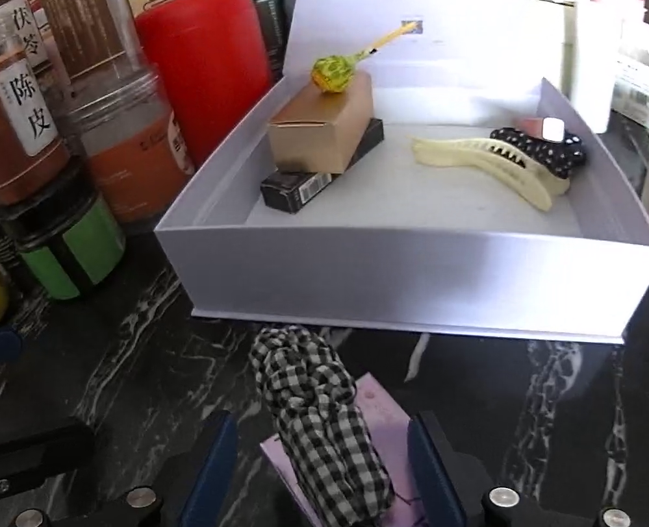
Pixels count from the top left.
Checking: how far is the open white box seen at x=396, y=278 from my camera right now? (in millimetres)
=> Depth: 160 millimetres.
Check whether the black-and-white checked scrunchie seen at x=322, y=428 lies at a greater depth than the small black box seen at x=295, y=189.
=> no
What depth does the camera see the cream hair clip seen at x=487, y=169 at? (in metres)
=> Somewhere near 0.255 metres.
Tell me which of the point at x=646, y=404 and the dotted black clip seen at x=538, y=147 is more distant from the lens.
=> The dotted black clip seen at x=538, y=147 is more distant.
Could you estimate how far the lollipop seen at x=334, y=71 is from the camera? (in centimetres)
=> 23.9 centimetres or so.
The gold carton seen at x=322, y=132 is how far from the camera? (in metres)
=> Its depth is about 0.227 metres.
